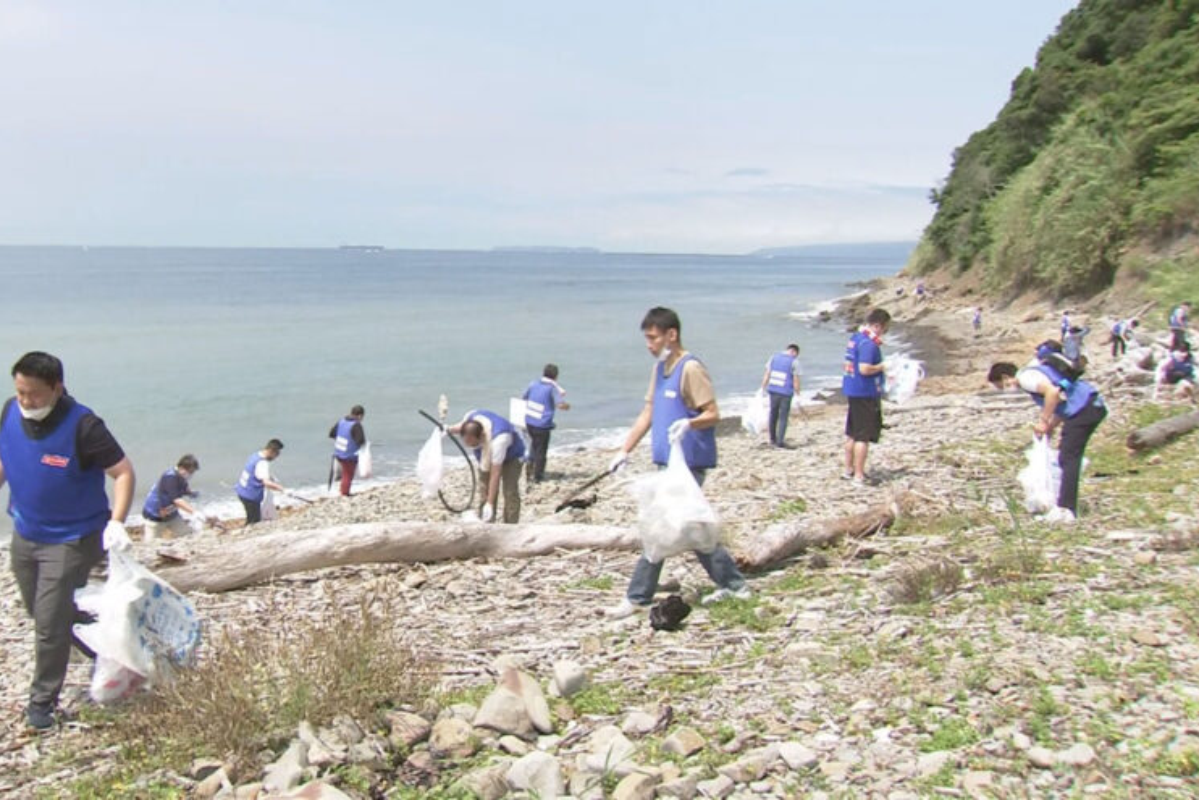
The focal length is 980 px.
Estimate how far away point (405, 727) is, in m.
4.617
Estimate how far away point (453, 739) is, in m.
4.535
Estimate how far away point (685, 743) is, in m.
4.332
